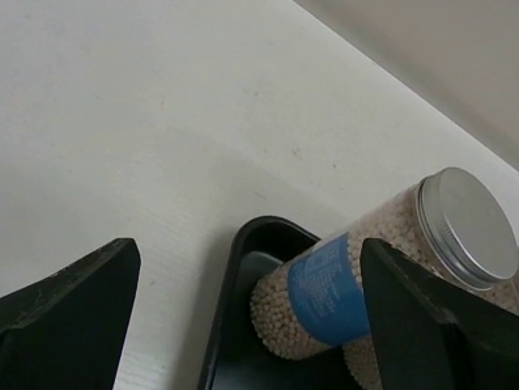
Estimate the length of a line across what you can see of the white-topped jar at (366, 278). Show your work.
Real span ≈ 15.4 cm
Endpoints: (258, 333), (502, 211)
Apparent span = √((502 - 258)² + (333 - 211)²) = 273 px
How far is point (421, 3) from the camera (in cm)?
56.1
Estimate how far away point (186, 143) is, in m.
0.358
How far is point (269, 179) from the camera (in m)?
0.390
